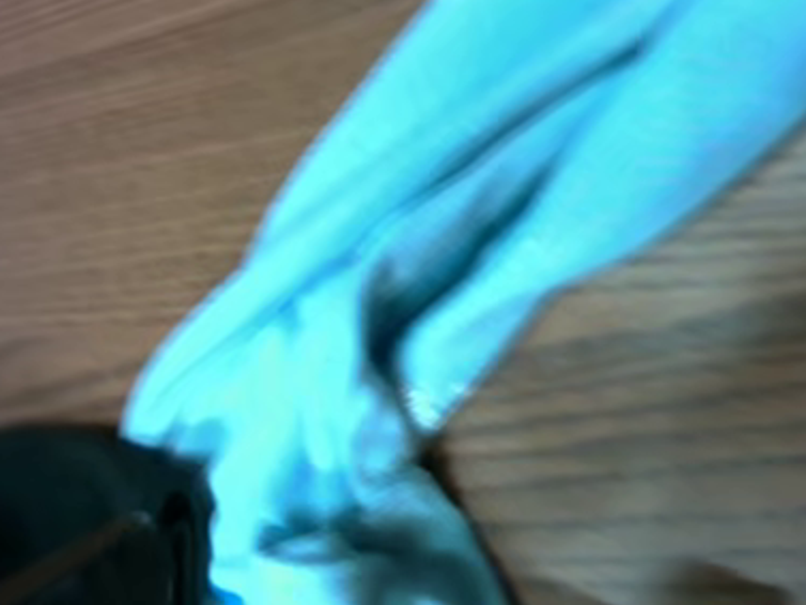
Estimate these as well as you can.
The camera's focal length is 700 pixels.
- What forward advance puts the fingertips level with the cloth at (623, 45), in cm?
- Around 10.0 centimetres forward.
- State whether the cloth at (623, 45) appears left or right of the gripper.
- Right, no doubt.
